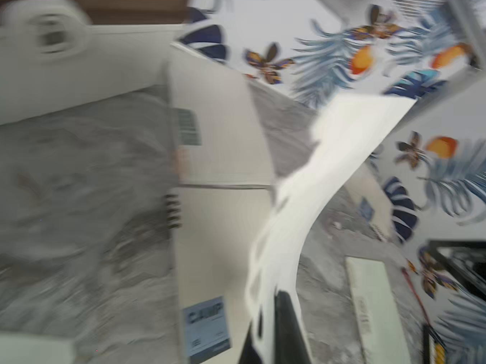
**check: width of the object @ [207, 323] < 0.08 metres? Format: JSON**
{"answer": true}

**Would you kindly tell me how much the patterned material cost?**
Sorry, the photo can't tell me its price.

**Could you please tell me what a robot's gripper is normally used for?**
Grasping and holding objects.

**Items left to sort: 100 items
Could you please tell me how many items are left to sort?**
100 items.

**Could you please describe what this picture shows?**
A blurry close-up shows a curved white strip held near dark gripper fingers, above a grey marbled surface with pale flat items and a white cloth or sheet patterned with blue leaves and orange shapes.

